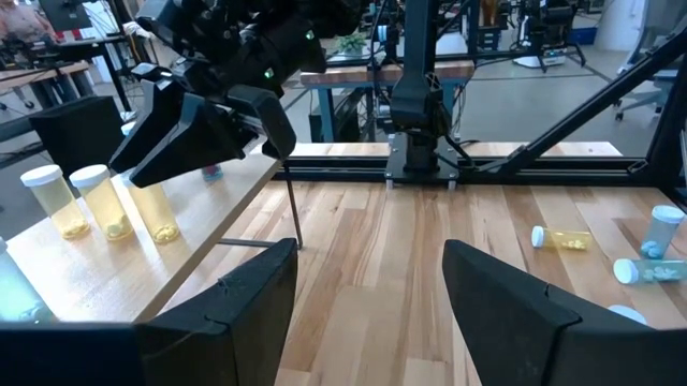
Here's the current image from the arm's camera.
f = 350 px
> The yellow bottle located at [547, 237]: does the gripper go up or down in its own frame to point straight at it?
Down.
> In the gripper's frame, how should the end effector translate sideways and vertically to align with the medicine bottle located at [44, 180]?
25.9 cm to the left and 3.0 cm down.
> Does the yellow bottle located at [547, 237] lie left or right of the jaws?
Right.
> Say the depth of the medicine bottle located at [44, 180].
Approximately 28.3 cm.
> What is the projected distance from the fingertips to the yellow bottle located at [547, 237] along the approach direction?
Approximately 30.4 cm.
